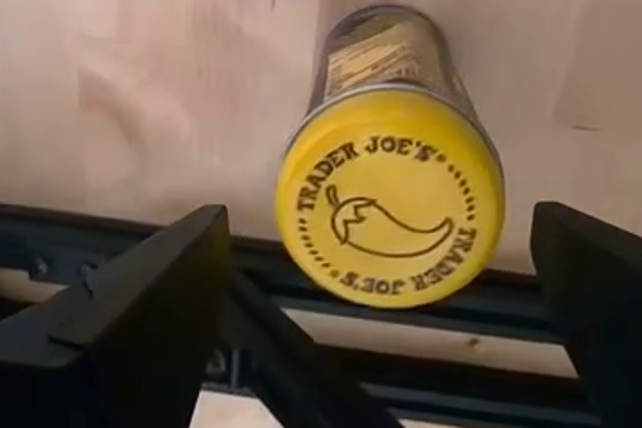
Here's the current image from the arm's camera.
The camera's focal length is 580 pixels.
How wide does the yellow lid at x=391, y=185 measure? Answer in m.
About 0.047 meters
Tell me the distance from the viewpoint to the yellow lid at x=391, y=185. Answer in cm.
About 12.0 centimeters
